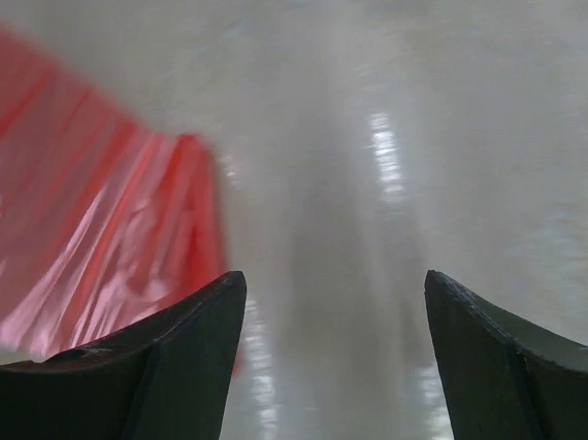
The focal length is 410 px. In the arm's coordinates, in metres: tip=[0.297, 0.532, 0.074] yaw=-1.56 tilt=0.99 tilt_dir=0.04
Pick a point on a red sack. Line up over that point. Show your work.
Red sack: at (110, 233)
Going straight down, the gripper lands at: (339, 280)
Gap right in the image ≈ -0.118 m
Gap up in the image ≈ 0.023 m
Image right, in the arm's axes = (cos(yaw), sin(yaw)) = (cos(-1.56), sin(-1.56)) = (0.011, -1.000)
Image up, in the arm's axes = (-sin(yaw), cos(yaw)) = (1.000, 0.011)
Move = gap right * image right + gap up * image up = -0.118 * (0.011, -1.000) + 0.023 * (1.000, 0.011) = (0.022, 0.118) m
Target = tip + move = (0.297, 0.532) + (0.022, 0.118) = (0.319, 0.650) m
Distance to move = sqrt(0.022^2 + 0.118^2) = 0.120 m
Already lined up (within 0.02 m)? 0.120 >= 0.02, so no
